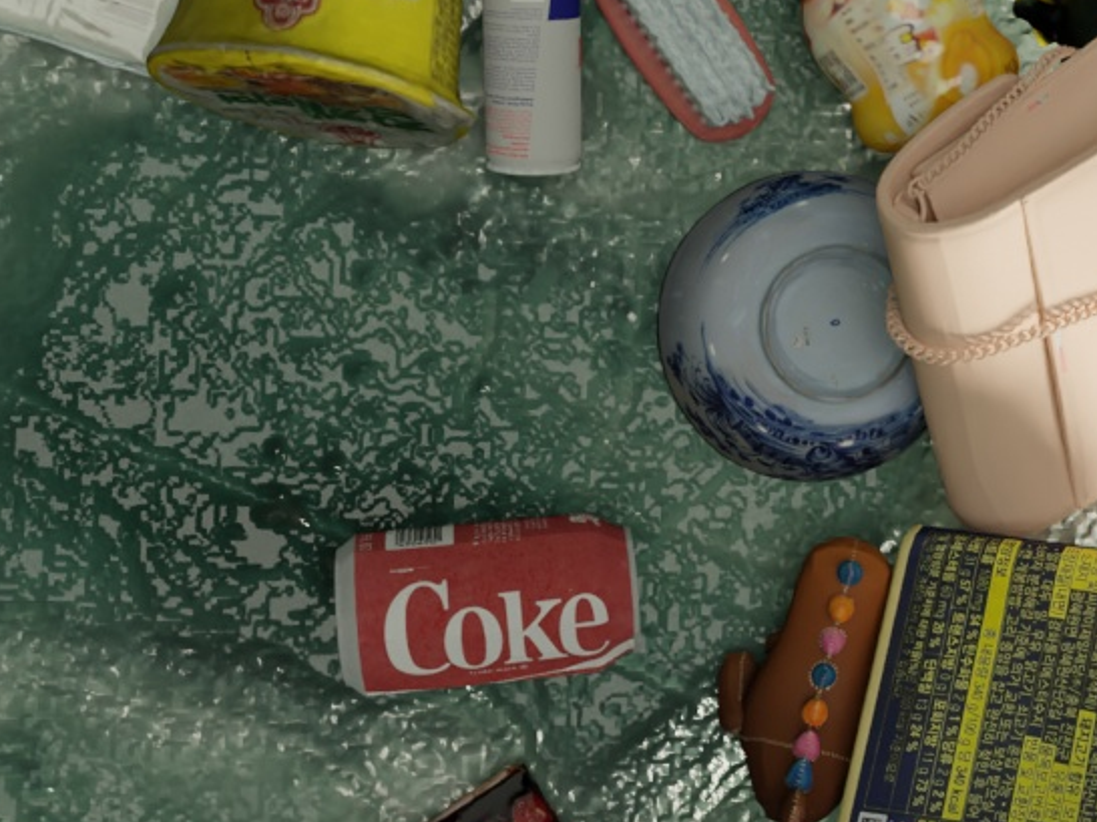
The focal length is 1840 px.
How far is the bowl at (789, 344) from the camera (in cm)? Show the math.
Endpoints: (789, 172), (789, 479)
Physical size ~ 10.7 cm
Apparent size = 479 - 172 = 307 px
Distance = focal length * physical size / apparent size = 1840 * 10.7 / 307 = 64.1 cm
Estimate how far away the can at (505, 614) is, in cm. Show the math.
Endpoints: (336, 618), (638, 589)
Physical size ~ 10.2 cm
Apparent size = sqrt((638 - 336)**2 + (618 - 589)**2) = 303 px
Distance = focal length * physical size / apparent size = 1840 * 10.2 / 303 = 61.9 cm
